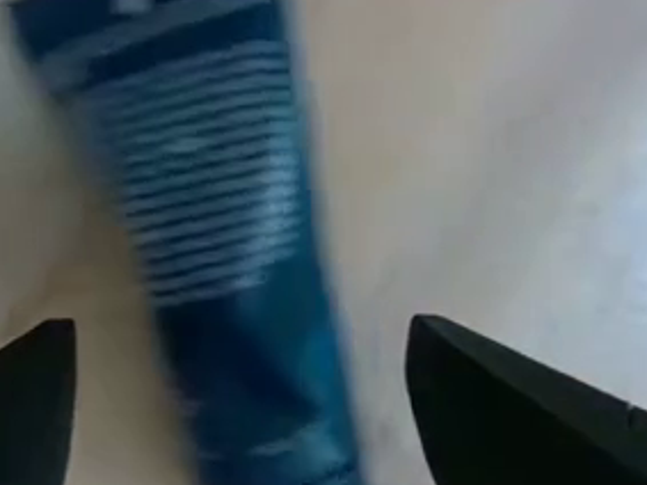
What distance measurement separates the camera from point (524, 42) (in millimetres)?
160

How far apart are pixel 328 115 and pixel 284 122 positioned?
0.132 feet

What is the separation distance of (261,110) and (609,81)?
3.89 inches

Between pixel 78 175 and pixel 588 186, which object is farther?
pixel 588 186

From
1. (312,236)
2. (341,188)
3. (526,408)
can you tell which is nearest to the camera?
(526,408)

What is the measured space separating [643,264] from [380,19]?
3.21 inches

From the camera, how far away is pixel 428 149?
15.1cm

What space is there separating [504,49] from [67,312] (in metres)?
0.100

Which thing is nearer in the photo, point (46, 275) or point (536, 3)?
point (46, 275)

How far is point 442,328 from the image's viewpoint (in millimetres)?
105

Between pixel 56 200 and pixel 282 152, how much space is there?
0.043 meters

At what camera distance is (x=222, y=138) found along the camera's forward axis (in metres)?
0.100

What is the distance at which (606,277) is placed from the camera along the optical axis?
0.173 m

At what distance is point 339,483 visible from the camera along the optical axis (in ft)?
0.376

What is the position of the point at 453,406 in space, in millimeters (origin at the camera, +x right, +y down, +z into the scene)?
(16, 20, 97)

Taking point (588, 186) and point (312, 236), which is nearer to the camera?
point (312, 236)

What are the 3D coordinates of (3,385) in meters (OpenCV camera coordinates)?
(-0.035, 0.016, 0.077)

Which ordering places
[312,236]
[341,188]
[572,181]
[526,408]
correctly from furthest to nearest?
[572,181] > [341,188] > [312,236] > [526,408]

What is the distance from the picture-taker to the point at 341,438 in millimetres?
114

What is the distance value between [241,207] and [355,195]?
0.153 feet

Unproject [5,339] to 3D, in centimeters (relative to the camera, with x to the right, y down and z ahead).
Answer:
(-5.3, 1.6, 11.7)

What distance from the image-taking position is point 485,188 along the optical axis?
158 mm

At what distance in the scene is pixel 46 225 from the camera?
11.9cm
